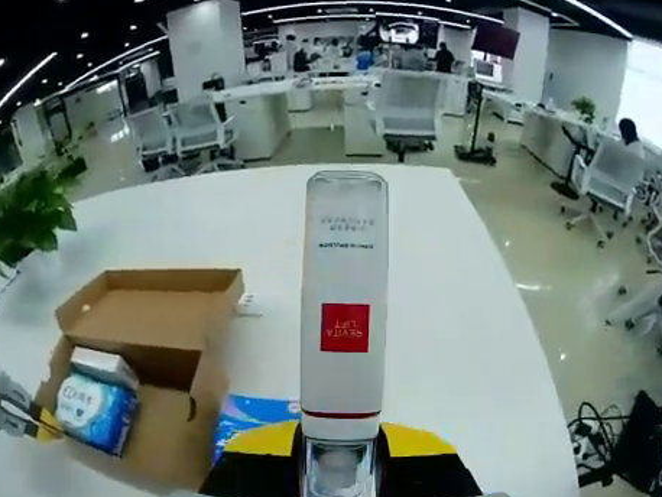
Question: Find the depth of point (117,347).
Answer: Close to 33.6 cm.

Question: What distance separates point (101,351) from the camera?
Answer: It's about 34.7 cm away.

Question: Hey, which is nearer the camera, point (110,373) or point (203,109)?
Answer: Point (110,373) is closer.

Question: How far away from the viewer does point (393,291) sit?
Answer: Looks like 51.3 cm.

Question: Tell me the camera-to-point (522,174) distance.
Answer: Somewhere near 300.0 cm.

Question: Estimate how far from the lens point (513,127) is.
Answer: Approximately 386.2 cm.

